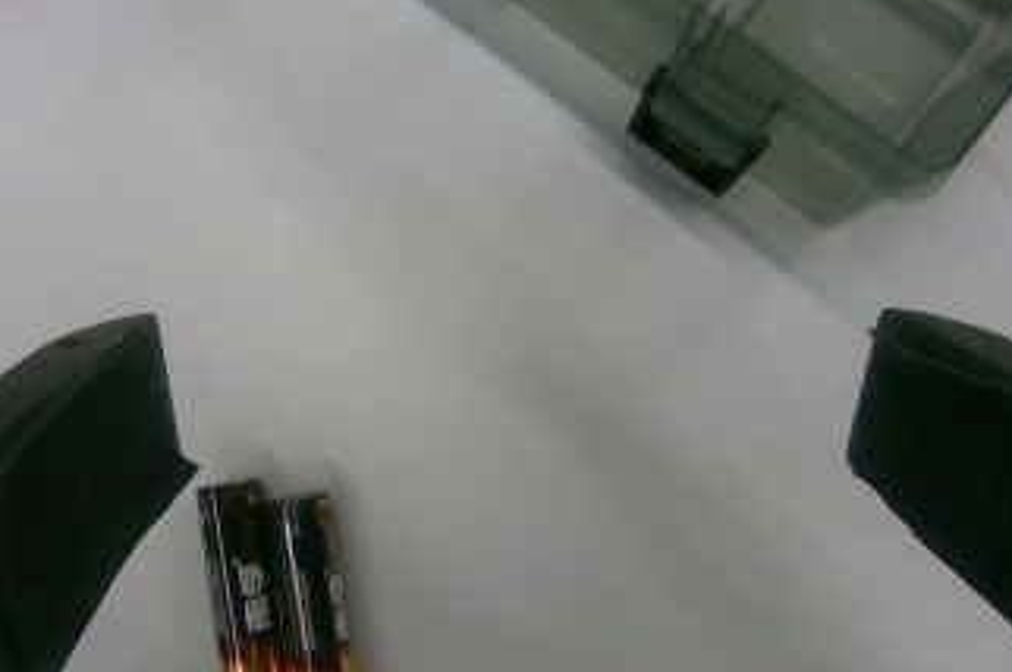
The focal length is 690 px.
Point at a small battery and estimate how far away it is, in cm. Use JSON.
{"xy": [234, 510], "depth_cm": 14.6}
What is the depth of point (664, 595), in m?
0.152
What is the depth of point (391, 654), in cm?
15.4
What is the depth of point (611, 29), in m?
0.143
